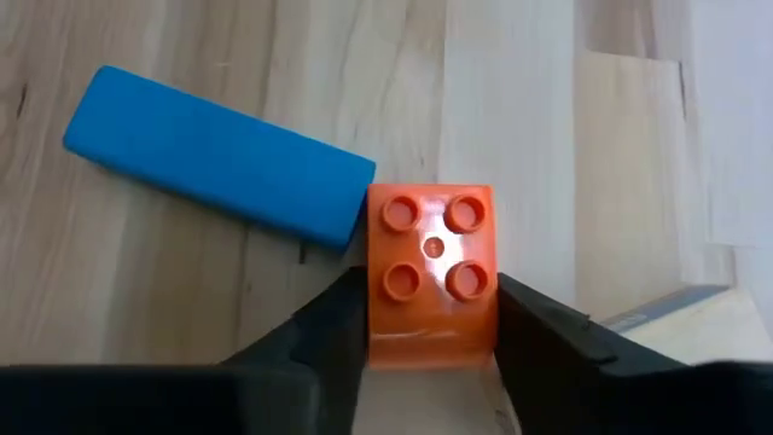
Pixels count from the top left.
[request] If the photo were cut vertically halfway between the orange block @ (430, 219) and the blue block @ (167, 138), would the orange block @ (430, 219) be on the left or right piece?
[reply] right
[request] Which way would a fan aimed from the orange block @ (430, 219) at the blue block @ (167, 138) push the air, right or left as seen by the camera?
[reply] left
